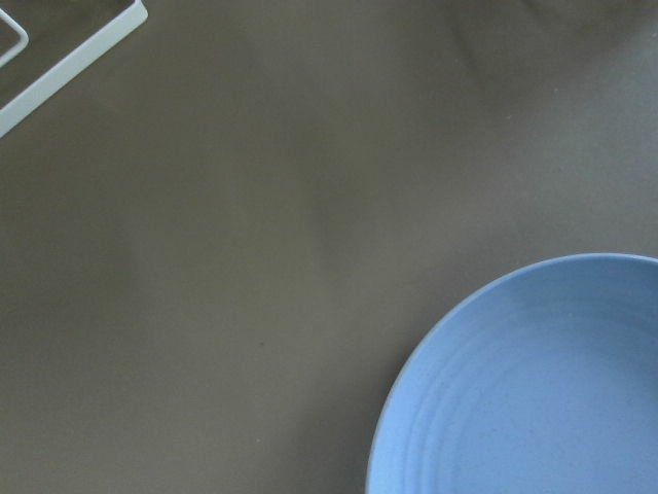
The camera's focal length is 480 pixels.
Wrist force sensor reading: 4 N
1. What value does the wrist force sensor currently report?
4 N
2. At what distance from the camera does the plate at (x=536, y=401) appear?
240 mm
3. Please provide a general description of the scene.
A light blue round dish with faint concentric ridges lies partly in view at the lower right on a plain grey-brown surface. Part of a white object with straight edges is visible in the upper left corner, and the rest of the surface is largely empty.
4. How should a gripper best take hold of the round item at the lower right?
It should grasp the raised rim gently from the side and keep the item level while lifting.
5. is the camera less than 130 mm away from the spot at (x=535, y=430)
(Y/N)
N
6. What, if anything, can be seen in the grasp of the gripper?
Nothing visible.
